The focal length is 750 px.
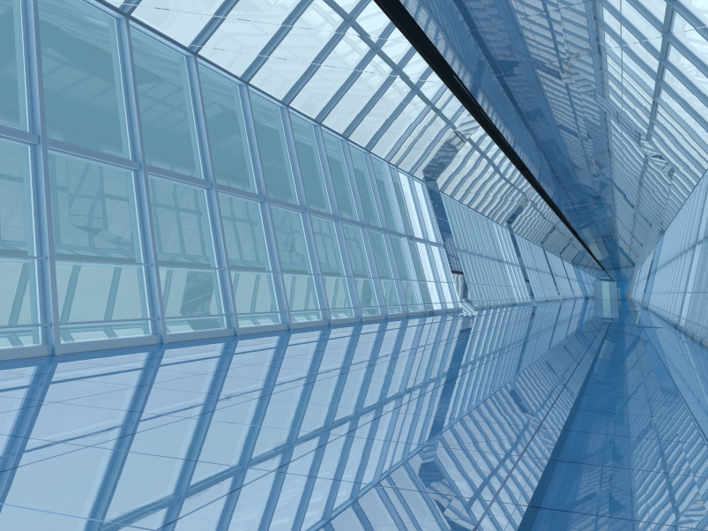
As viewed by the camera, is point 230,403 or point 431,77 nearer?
point 230,403

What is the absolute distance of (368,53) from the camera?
9.54 meters

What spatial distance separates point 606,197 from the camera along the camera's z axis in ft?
84.1

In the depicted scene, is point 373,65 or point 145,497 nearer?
point 145,497

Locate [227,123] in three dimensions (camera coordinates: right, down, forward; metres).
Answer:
(-6.75, -7.31, 39.61)

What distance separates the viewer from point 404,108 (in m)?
13.1

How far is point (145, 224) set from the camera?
10324 millimetres

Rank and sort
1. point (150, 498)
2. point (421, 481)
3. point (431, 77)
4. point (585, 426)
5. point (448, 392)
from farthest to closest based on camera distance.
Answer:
1. point (431, 77)
2. point (448, 392)
3. point (585, 426)
4. point (421, 481)
5. point (150, 498)

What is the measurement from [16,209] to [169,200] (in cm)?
1210

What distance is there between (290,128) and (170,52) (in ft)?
99.6

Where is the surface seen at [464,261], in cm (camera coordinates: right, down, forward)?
(725, -35, 5133)

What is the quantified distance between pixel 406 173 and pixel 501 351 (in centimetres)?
1350

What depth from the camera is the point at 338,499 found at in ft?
11.4

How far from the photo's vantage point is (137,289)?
132 ft

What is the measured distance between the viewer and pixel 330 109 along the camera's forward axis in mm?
15409

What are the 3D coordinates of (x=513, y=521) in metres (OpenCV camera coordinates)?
(0.61, 0.93, 3.29)

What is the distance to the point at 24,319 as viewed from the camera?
44.6 meters

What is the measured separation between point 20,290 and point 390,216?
858 inches

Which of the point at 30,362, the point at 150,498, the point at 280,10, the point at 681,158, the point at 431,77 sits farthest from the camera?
the point at 681,158

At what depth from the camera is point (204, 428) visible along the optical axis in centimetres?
482

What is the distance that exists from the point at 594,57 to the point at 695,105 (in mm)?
4883

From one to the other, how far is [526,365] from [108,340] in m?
4.82
